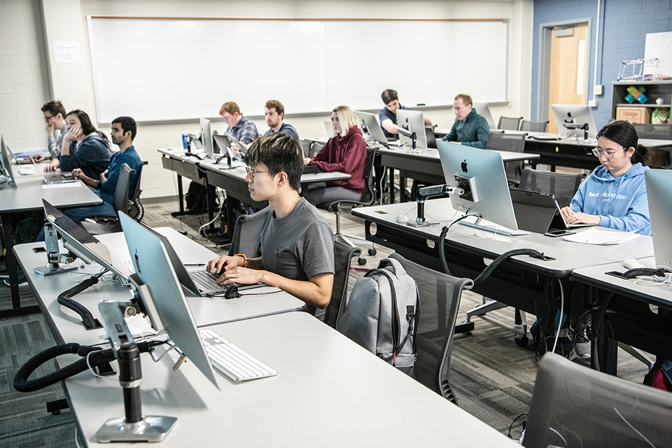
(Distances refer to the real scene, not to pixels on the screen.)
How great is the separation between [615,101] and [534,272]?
6.71 metres

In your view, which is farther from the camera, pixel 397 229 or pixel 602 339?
pixel 397 229

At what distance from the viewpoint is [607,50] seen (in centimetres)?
862

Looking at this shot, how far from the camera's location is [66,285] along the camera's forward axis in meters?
2.42

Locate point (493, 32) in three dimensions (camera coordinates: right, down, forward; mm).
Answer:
(2386, -2907, 9672)

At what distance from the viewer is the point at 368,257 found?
504cm

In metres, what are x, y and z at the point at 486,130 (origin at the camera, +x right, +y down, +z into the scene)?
(1.51, -0.94, 6.41)

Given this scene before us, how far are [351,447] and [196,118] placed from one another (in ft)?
23.7

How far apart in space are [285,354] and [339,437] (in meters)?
0.44

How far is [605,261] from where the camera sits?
239 cm

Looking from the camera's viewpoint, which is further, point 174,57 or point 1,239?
point 174,57

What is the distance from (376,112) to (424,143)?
9.76 ft

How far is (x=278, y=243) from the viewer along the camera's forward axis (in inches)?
89.4

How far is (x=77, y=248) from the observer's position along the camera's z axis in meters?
2.28

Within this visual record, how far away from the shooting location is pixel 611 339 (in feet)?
7.60

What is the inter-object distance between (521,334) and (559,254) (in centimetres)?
98

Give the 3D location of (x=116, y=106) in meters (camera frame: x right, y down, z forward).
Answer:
(-2.60, -1.40, 7.55)

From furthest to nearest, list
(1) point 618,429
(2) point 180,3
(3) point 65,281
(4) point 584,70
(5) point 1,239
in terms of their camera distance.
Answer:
(4) point 584,70 > (2) point 180,3 > (5) point 1,239 > (3) point 65,281 > (1) point 618,429

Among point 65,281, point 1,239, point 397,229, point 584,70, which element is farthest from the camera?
point 584,70

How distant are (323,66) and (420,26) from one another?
1655 millimetres

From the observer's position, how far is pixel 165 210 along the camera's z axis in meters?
7.32

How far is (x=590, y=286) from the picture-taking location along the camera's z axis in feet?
7.66

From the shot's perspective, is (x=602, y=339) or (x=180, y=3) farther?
(x=180, y=3)
